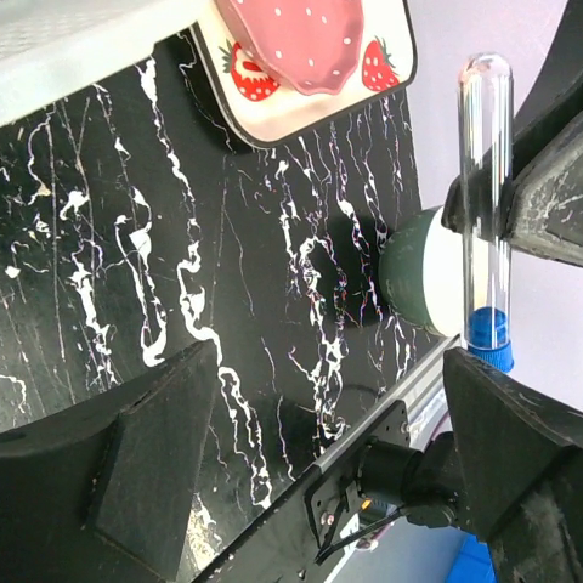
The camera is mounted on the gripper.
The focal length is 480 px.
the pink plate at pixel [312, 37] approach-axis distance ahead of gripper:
383 millimetres
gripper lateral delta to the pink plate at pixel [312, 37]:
24 millimetres left
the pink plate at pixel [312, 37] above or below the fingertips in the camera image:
above
